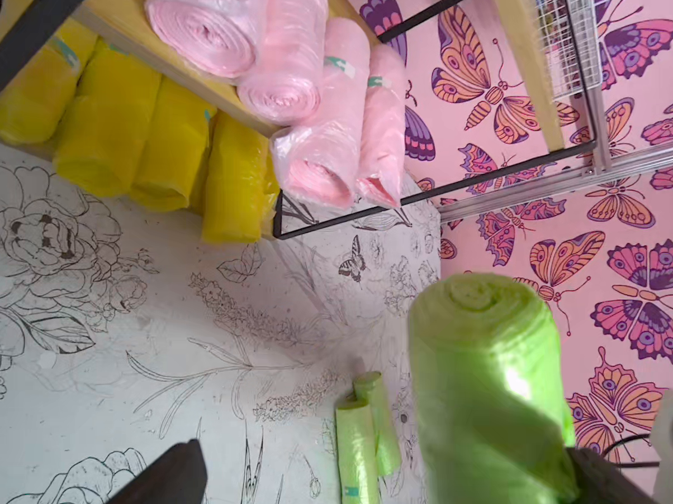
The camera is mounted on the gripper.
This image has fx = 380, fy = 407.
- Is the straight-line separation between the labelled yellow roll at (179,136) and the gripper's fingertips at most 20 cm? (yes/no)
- No
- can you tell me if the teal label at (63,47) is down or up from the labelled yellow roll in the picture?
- Up
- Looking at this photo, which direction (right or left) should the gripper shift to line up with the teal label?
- Left
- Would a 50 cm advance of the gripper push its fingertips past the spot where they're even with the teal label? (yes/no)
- Yes
